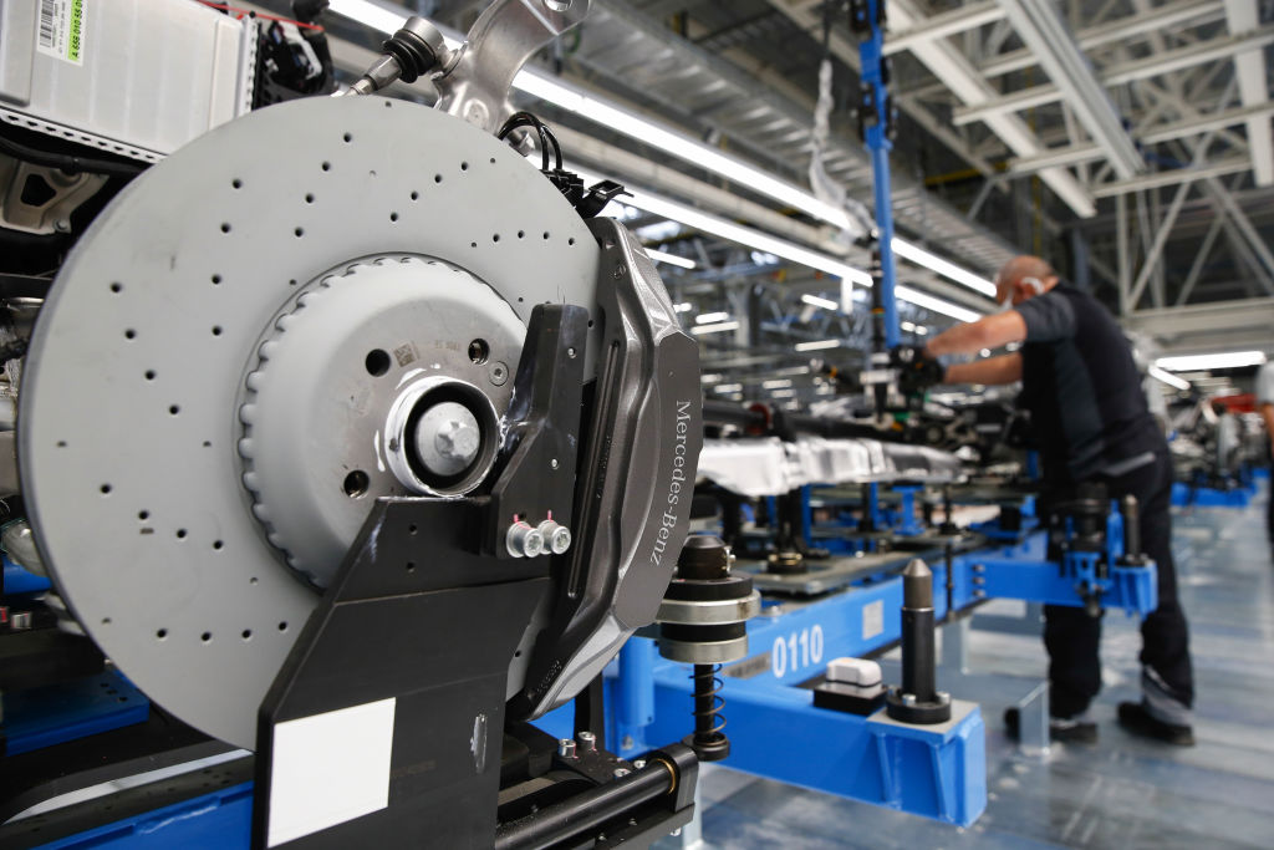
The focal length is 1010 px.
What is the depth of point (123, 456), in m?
0.919
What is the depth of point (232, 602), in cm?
97.3
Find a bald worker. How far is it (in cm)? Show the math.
Position in the image: (1086, 452)
Opposite edges: (1029, 256), (1152, 734)
Size in the image = √((1152 − 1029)² + (734 − 256)²) = 494 px
Real size ≈ 160.0 cm
Depth = focal length × real size ÷ size in the image = 1010 × 160.0 ÷ 494 = 327.1 cm
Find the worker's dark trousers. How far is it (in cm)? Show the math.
Position in the image: (1156, 627)
Opposite edges: (1081, 711), (1166, 454)
Size in the image = √((1166 − 1081)² + (711 − 454)²) = 271 px
Real size ≈ 87.6 cm
Depth = focal length × real size ÷ size in the image = 1010 × 87.6 ÷ 271 = 326.5 cm
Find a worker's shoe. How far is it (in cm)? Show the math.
Position in the image: (1055, 728)
Opposite edges: (1004, 722), (1096, 734)
Size in the image = √((1096 − 1004)² + (734 − 722)²) = 93 px
Real size ≈ 30.0 cm
Depth = focal length × real size ÷ size in the image = 1010 × 30.0 ÷ 93 = 325.8 cm
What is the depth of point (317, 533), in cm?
98.4
